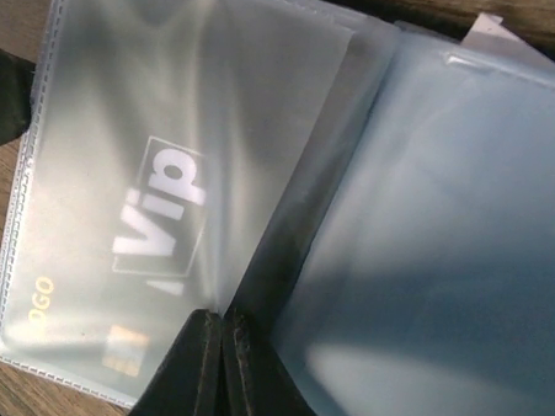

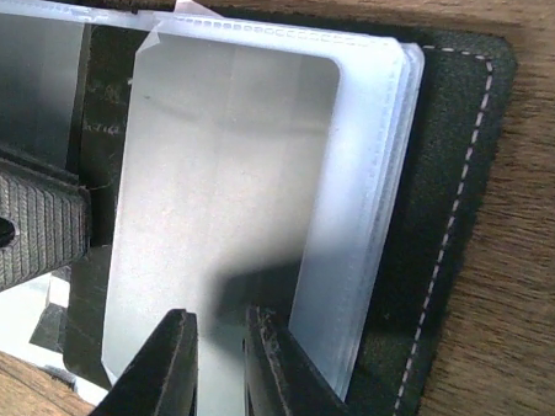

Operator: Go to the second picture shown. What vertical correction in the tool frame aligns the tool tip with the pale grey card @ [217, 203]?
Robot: 2.4 cm up relative to the gripper axis.
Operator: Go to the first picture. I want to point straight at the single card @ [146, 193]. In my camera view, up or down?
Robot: The gripper should go up.
